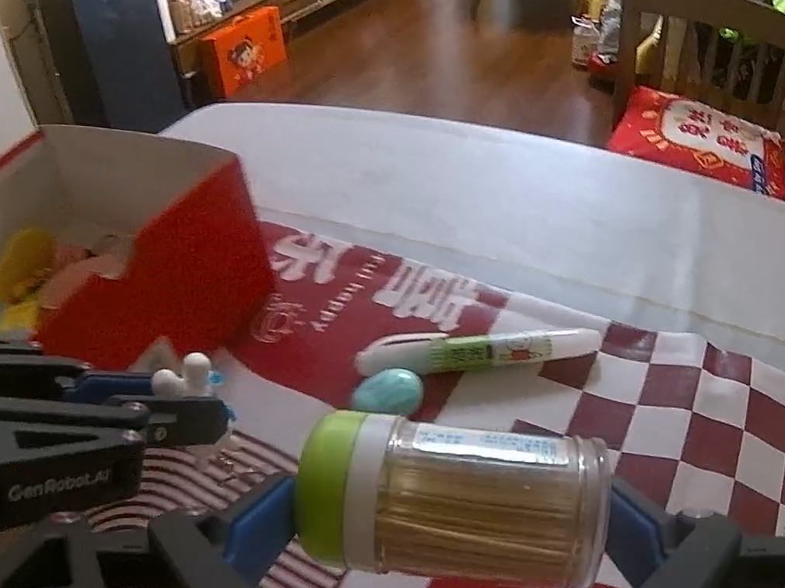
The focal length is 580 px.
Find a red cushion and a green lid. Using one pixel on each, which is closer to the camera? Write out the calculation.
Red cushion: at (674, 131), depth ≈ 90.4 cm
Green lid: at (327, 450), depth ≈ 12.7 cm
Comparison: 12.7 < 90.4
Answer: green lid
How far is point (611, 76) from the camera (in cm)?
219.3
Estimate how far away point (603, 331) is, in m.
0.35
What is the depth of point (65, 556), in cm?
7.2
